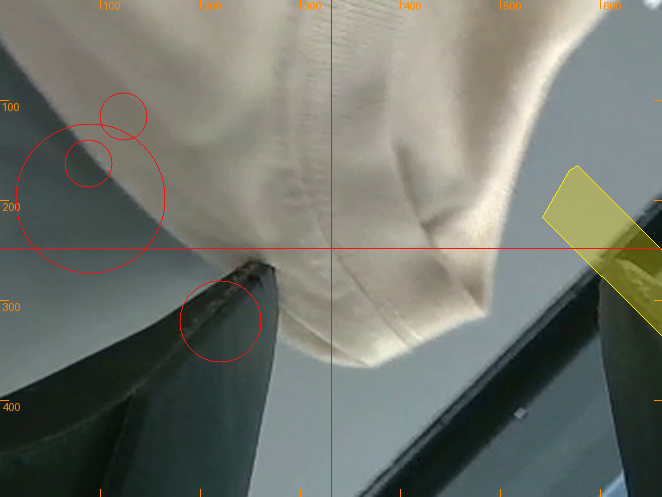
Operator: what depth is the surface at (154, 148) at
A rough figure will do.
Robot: Roughly 5 in.
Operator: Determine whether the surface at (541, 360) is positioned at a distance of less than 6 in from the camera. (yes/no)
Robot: No.
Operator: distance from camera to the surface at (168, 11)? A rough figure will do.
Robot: Roughly 5 in.
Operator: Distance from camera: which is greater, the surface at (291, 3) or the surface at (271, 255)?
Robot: The surface at (271, 255).
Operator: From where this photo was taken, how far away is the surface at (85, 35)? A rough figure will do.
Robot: Roughly 5 in.
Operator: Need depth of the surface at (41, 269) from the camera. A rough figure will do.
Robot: Roughly 6 in.
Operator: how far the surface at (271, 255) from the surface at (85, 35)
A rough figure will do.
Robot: Roughly 2 in.
